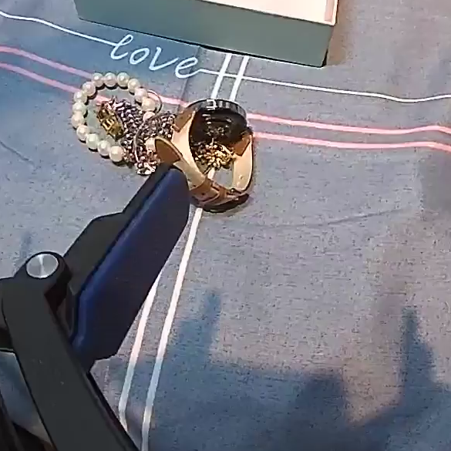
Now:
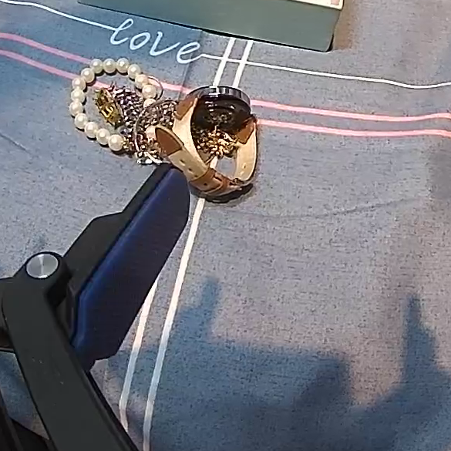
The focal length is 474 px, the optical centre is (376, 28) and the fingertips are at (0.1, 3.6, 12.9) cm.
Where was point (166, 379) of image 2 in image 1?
[164, 382]
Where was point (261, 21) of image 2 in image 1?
[257, 38]
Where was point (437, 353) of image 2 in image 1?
[429, 358]
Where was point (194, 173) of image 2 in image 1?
[192, 183]
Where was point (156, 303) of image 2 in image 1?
[155, 308]
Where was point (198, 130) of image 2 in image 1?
[196, 142]
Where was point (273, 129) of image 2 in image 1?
[268, 141]
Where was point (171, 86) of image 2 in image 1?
[170, 100]
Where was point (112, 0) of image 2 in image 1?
[112, 16]
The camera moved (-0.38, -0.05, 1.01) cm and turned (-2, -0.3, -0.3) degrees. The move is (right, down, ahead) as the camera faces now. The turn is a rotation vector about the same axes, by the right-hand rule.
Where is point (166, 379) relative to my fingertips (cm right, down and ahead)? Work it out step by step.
In image 1: (164, 382)
Lens distortion: too large to triangulate
Depth by eye: about 16.7 cm
Right of the camera: about -10.3 cm
Down from the camera: about 17.2 cm
Offset = (right, down, depth) - fingertips = (-10.3, 17.2, 16.7) - (0.1, 3.6, 12.9) = (-10.4, 13.6, 3.8) cm
Is that point where the fingertips would close? no
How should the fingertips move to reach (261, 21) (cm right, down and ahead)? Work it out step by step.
In image 1: (257, 38)
Lens distortion: small
Corrected for the turn = (257, 38) rotated by (2, 0.3, 0.3) degrees = (260, 21)
Shift in x = 260 - 261 = -1 px, too small to triangulate
Depth by eye: about 32.2 cm
Right of the camera = (x - centre x) * depth / focal length = (261 - 376) * 32.2 / 474 = -7.8 cm
Down from the camera = (y - centre y) * depth / focal length = (21 - 28) * 32.2 / 474 = -0.5 cm
Offset = (right, down, depth) - fingertips = (-7.8, -0.5, 32.2) - (0.1, 3.6, 12.9) = (-7.9, -4.1, 19.3) cm
Is that point where the fingertips would close? no
